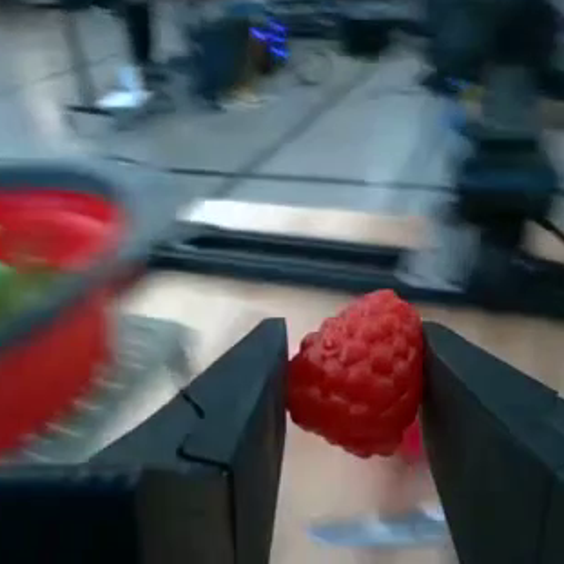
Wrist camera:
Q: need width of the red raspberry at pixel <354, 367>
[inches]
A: 0.8 in.
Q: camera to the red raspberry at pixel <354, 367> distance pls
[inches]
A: 3.7 in.
